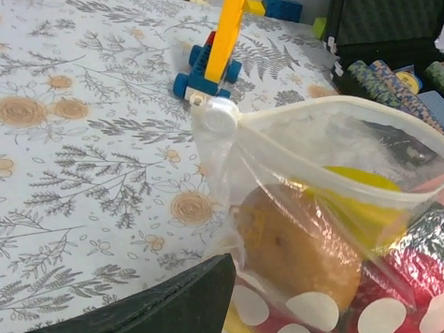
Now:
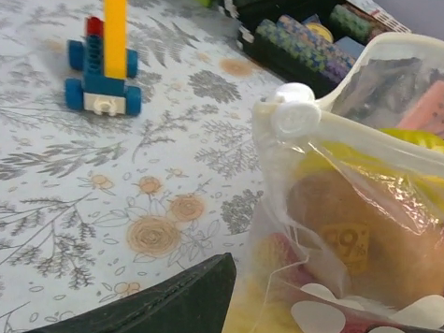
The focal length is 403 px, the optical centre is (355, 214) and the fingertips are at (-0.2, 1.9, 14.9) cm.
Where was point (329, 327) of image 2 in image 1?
[256, 315]
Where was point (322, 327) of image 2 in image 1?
[252, 314]
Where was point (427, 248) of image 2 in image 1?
[329, 258]
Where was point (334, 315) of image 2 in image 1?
[260, 304]
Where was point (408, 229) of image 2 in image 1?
[312, 236]
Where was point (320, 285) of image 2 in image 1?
[250, 273]
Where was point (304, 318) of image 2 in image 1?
[240, 302]
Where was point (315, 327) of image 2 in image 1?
[247, 312]
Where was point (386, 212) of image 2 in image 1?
[290, 215]
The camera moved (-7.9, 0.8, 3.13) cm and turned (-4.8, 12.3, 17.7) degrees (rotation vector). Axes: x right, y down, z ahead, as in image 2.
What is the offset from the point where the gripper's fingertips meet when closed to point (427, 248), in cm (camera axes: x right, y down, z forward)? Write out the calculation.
In image 1: (329, 258)
Lens distortion: small
With the camera's turn undone = (329, 258) rotated by (4.8, -12.3, -17.7) degrees = (251, 245)
Disparity in x = 251 - 427 = -176 px
Pixels from centre = 251 - 355 = -104 px
Depth = (focal length × move right - pixels from centre × move ahead) / disparity = (403 × (-7.9) - (-104) × 3.13) / (-176) = (-3183.7 - (-325.52)) / (-176) = -2858.18 / (-176) = 16.2 cm
Right of the camera = (x - centre x) × depth / focal length = (427 - 355) × 16.2 / 403 = 2.9 cm
Down from the camera = (y - centre y) × depth / focal length = (248 - 214) × 16.2 / 403 = 1.4 cm
Offset = (right, down, depth) - fingertips = (2.9, 1.4, 16.2) - (-0.2, 1.9, 14.9) = (3.1, -0.5, 1.3) cm
Is that point where the fingertips would close? maybe
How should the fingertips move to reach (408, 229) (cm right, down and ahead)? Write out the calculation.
In image 1: (312, 236)
Lens distortion: small
With the camera's turn undone = (312, 236) rotated by (4.8, -12.3, -17.7) degrees = (227, 229)
Disparity in x = 227 - 408 = -181 px
Pixels from centre = 227 - 355 = -128 px
Depth = (focal length × move right - pixels from centre × move ahead) / disparity = (403 × (-7.9) - (-128) × 3.13) / (-181) = (-3183.7 - (-400.64)) / (-181) = -2783.06 / (-181) = 15.4 cm
Right of the camera = (x - centre x) × depth / focal length = (408 - 355) × 15.4 / 403 = 2.0 cm
Down from the camera = (y - centre y) × depth / focal length = (229 - 214) × 15.4 / 403 = 0.6 cm
Offset = (right, down, depth) - fingertips = (2.0, 0.6, 15.4) - (-0.2, 1.9, 14.9) = (2.2, -1.3, 0.5) cm
Is that point where the fingertips would close? maybe
